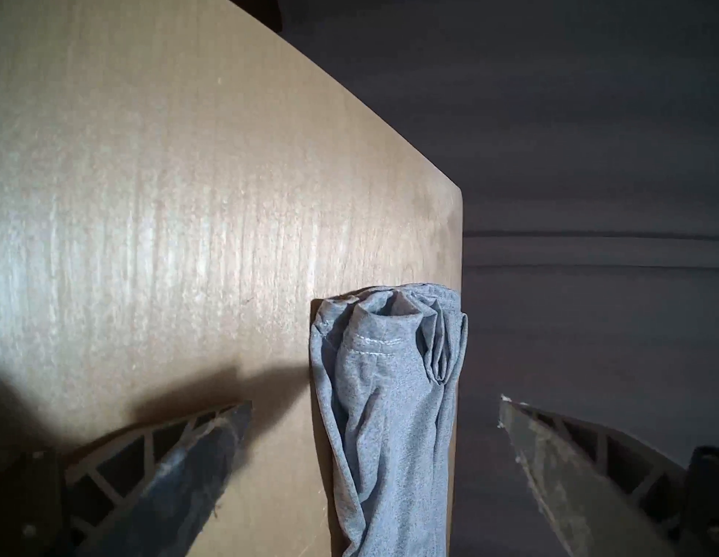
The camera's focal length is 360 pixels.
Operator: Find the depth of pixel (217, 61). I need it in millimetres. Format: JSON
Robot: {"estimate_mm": 111}
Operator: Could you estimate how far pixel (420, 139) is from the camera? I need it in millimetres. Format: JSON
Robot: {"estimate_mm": 977}
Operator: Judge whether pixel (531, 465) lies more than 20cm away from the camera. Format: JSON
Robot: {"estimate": false}
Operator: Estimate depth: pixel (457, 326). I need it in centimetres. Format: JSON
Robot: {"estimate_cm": 30.5}
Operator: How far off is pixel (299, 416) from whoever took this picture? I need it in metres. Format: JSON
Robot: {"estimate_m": 0.150}
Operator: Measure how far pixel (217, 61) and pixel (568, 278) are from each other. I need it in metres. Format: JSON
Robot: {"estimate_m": 0.909}
